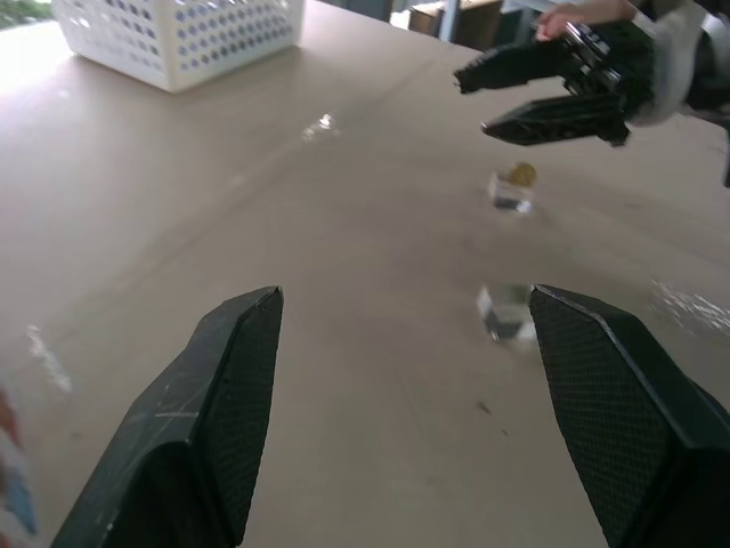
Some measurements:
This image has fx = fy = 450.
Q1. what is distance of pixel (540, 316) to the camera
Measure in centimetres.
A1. The camera is separated from pixel (540, 316) by 10.1 cm.

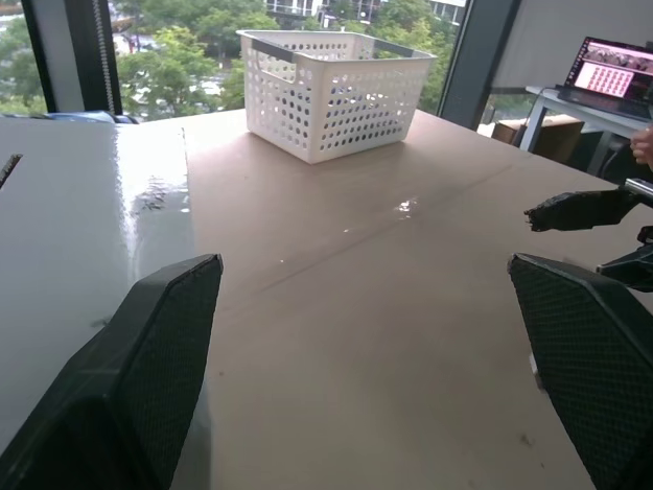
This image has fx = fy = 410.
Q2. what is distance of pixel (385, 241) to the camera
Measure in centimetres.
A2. The camera is separated from pixel (385, 241) by 42.5 cm.

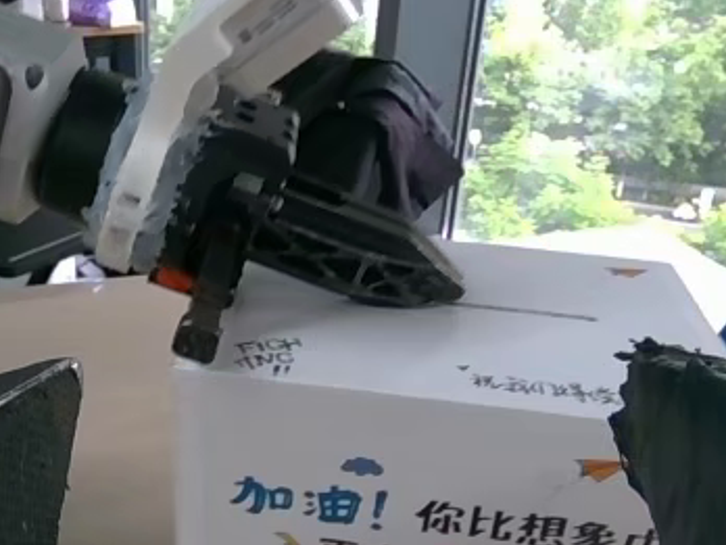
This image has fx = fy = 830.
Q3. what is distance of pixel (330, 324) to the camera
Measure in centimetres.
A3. The camera is separated from pixel (330, 324) by 25.1 cm.

